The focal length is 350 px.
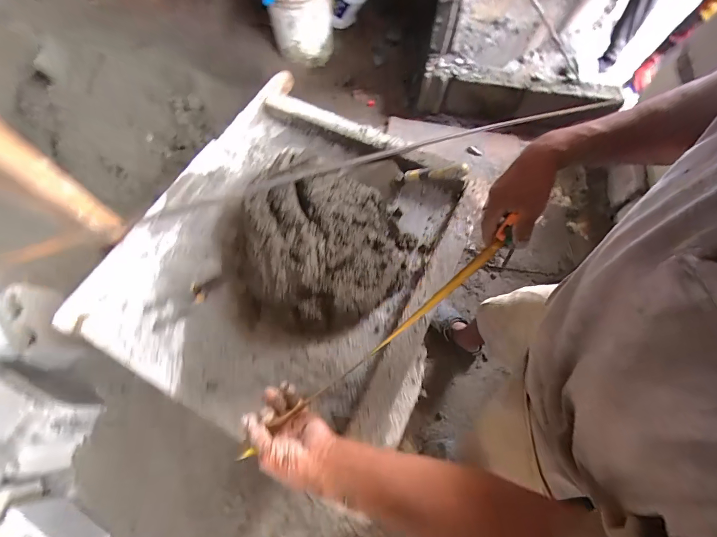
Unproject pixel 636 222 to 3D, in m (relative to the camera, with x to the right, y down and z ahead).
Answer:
(0.225, -0.037, 0.282)

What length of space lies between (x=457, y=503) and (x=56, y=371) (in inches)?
54.12

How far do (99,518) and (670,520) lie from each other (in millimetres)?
1501

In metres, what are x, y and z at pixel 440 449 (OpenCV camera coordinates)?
(0.264, 0.580, 1.125)

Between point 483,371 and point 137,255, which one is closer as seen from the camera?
point 137,255

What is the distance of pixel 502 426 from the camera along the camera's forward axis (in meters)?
0.692

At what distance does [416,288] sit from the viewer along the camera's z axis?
0.693m

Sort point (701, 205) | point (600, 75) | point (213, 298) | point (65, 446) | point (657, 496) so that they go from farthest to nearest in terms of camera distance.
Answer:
point (600, 75)
point (65, 446)
point (213, 298)
point (701, 205)
point (657, 496)

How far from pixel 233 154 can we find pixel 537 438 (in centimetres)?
87.4

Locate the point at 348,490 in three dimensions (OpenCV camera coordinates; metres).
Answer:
(-0.010, 0.231, 0.365)

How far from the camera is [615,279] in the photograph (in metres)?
0.283

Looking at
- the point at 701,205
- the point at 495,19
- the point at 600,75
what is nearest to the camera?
the point at 701,205

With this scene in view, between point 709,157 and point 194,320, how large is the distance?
774 mm

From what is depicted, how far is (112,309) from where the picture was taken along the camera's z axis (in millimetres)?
715

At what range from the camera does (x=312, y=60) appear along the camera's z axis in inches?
66.34

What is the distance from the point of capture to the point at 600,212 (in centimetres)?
145.1

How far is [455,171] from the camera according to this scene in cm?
69.7

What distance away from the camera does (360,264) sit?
674 millimetres

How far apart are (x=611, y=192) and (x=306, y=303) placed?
1.433 metres

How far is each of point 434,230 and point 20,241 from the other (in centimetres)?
190.2

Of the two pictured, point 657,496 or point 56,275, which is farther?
point 56,275

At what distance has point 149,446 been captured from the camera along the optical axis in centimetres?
127.7

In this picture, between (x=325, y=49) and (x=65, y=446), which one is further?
(x=325, y=49)
